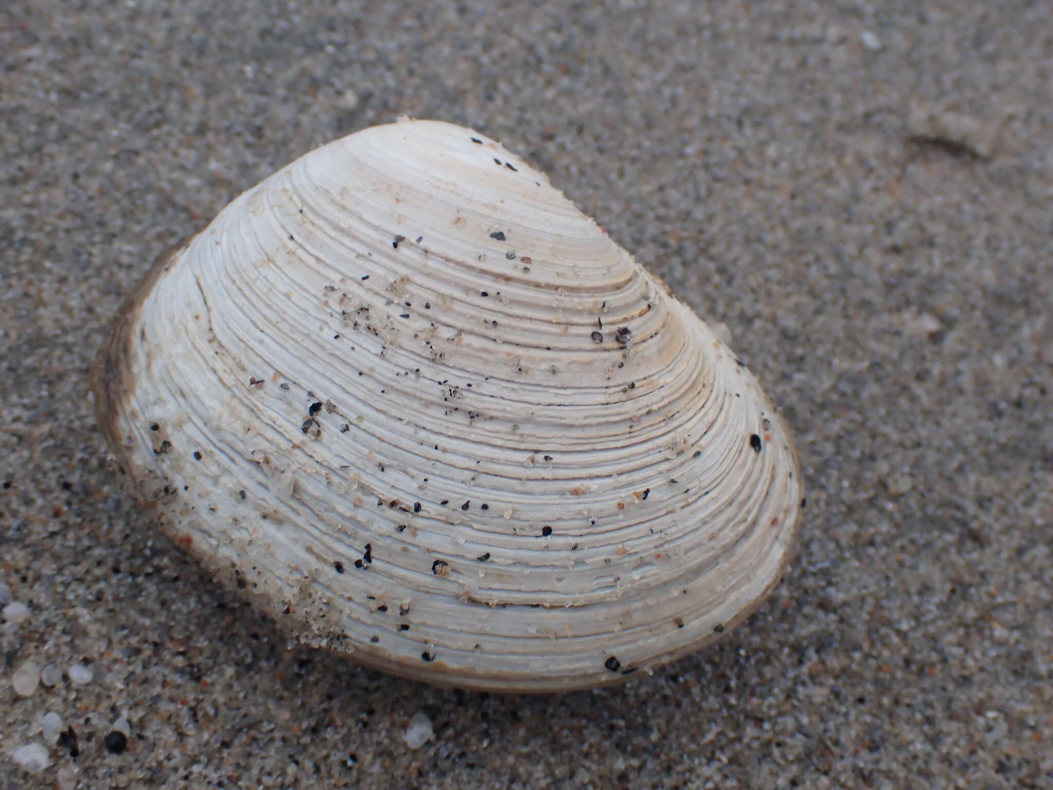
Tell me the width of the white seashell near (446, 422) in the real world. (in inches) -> 1.3 in
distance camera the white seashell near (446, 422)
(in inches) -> 2.2 in
